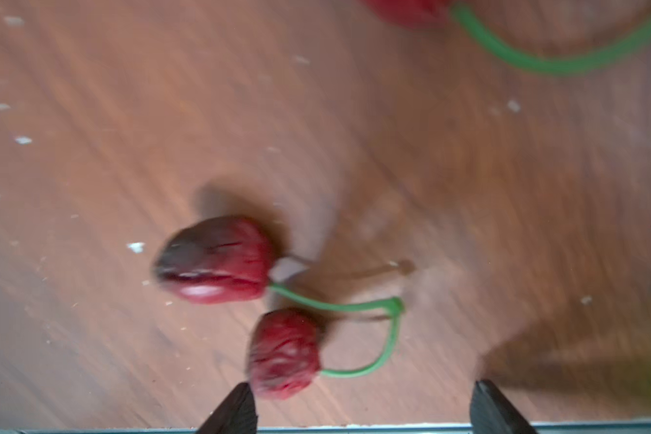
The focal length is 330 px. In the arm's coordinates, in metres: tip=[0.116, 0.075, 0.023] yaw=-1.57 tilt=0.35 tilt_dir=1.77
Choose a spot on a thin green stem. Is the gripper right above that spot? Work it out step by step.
Thin green stem: at (390, 304)
Going straight down, the gripper lands at: (380, 346)
Offset right in the image ≈ 0.003 m
Offset up in the image ≈ 0.019 m
Image right, in the arm's axes = (cos(yaw), sin(yaw)) = (cos(-1.57), sin(-1.57)) = (0.001, -1.000)
Image up, in the arm's axes = (-sin(yaw), cos(yaw)) = (1.000, 0.001)
Move = offset right · image right + offset up · image up = 0.003 · (0.001, -1.000) + 0.019 · (1.000, 0.001) = (0.019, -0.003) m
Goal = tip + move = (0.116, 0.075) + (0.019, -0.003) = (0.135, 0.072) m
Length of the move = √(0.019² + (-0.003)²) = 0.019 m
Lined up (within 0.02 m)? 0.019 < 0.02, so yes
